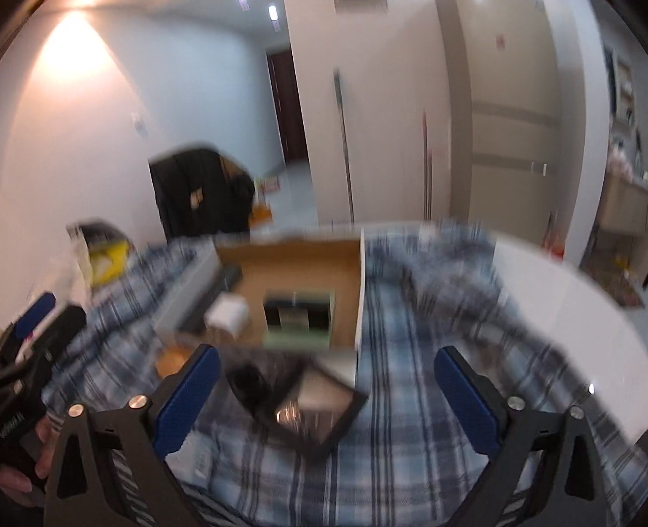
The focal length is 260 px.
camera distance difference the surface at (228,144) vs the surface at (180,325) - 2.44 m
the surface at (231,155) depth from viewpoint - 2.82 m
the surface at (508,116) camera range - 0.82 m
the surface at (252,137) distance from viewpoint - 3.26 m
estimated 3D distance, the surface at (508,116) to the surface at (308,202) - 2.13 m
